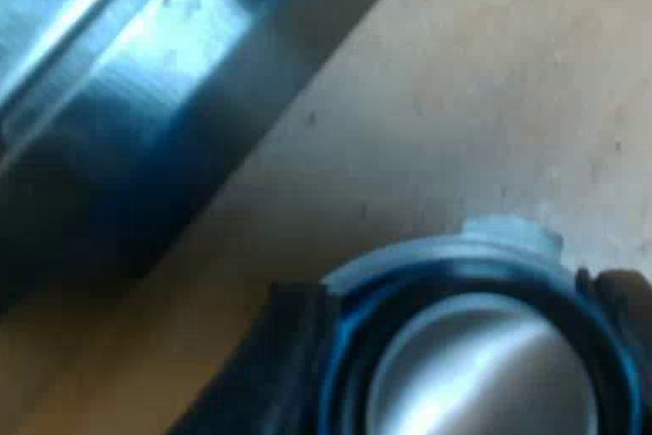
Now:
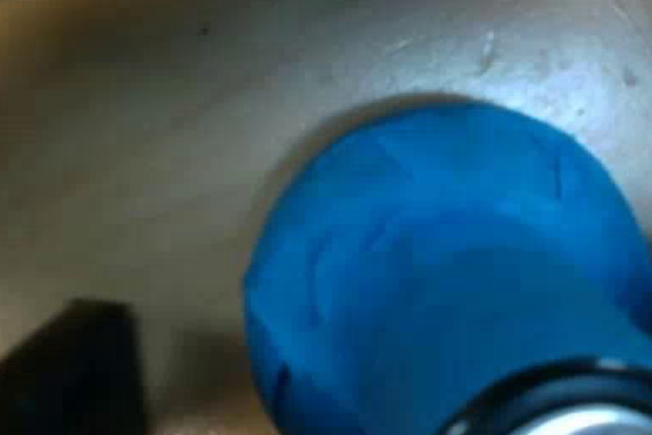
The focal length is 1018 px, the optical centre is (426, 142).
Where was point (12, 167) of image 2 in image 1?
out of view
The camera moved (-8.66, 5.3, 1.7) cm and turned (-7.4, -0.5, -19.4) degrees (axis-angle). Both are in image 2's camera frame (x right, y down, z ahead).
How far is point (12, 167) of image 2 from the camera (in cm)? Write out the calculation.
Match in image 1: out of view, so can't triangulate
Depth by eye ≈ 12.7 cm
